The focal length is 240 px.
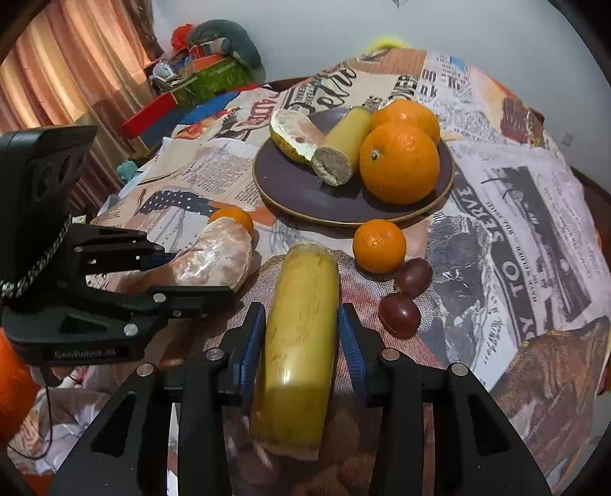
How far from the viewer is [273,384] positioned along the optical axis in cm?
8.5

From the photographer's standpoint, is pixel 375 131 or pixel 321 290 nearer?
pixel 321 290

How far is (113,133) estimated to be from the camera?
1147 millimetres

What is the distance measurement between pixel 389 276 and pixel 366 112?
0.552 ft

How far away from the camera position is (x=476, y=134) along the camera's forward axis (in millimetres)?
208

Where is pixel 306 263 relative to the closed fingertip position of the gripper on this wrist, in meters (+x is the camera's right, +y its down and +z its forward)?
(0.003, -0.031, -0.007)

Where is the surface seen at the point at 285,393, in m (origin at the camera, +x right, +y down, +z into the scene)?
(-0.005, 0.056, 0.082)

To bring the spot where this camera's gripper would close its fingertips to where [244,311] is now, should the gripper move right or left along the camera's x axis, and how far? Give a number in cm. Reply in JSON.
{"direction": "left", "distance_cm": 3.5}

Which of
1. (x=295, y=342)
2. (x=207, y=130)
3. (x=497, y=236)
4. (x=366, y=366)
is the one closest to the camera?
(x=366, y=366)

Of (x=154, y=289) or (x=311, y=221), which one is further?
(x=311, y=221)

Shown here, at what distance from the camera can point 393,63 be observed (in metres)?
0.364

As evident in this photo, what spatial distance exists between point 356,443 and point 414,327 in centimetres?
6.8

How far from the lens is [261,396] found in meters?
0.085

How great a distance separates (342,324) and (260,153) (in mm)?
197

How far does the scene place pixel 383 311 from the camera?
0.121 m

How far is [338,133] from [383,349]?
0.170m

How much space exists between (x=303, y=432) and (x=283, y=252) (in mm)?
119

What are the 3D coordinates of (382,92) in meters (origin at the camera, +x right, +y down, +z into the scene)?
(0.147, -0.279, 0.323)

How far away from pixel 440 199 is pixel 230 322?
174 mm

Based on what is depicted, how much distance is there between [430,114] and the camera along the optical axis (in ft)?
0.519

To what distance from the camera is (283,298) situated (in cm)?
11.2

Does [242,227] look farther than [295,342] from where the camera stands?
Yes

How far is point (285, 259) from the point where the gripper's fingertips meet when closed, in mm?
34

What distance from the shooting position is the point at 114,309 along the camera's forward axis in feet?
0.281

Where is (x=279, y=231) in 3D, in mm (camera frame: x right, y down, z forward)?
(-15, -17, 185)

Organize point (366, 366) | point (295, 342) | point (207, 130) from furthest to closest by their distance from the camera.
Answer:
point (207, 130) → point (295, 342) → point (366, 366)

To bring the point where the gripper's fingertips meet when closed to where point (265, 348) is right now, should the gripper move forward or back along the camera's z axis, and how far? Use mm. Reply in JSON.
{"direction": "back", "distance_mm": 30}
